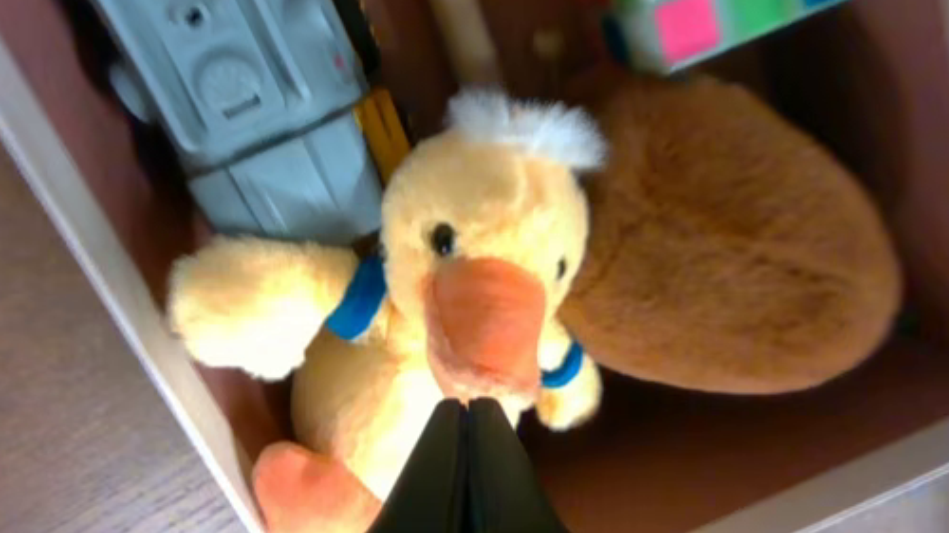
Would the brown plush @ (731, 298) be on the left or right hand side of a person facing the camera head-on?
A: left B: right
A

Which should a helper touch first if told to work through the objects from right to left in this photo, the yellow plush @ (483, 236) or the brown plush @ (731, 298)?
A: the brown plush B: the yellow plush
A

